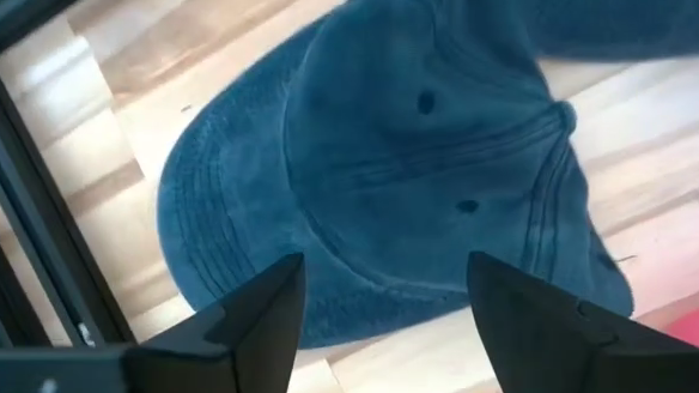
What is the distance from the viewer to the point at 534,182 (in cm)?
17.5

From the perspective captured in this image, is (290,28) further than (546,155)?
Yes

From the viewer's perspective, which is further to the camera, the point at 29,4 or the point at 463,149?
the point at 29,4

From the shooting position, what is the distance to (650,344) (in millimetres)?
57

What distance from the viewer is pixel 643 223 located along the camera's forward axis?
0.616 ft

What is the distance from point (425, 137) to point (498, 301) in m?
0.100

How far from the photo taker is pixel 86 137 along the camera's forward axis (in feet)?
0.745

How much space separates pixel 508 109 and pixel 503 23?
3.8 cm

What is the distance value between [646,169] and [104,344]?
1.002 ft

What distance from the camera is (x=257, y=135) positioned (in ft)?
0.599

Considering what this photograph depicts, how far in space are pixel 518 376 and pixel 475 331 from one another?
133mm

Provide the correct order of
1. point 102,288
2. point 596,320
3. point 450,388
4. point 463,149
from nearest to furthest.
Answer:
point 596,320, point 463,149, point 450,388, point 102,288

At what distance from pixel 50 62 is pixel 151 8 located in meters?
0.070

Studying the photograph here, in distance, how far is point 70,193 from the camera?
23.1cm

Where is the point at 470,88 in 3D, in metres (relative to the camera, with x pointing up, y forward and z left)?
(0.047, 0.168, -0.053)

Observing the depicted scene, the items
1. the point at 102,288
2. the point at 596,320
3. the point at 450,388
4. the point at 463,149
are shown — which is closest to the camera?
the point at 596,320

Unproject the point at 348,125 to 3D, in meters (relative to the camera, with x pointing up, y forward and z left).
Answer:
(0.031, 0.172, 0.000)

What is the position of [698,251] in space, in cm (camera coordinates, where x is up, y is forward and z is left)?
(-2.7, 18.5, -17.1)

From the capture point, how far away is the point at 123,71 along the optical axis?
22.2 centimetres

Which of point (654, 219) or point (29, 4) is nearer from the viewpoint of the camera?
point (654, 219)

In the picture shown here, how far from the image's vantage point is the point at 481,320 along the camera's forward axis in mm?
95

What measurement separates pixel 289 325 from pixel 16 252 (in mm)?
232

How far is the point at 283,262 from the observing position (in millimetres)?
98
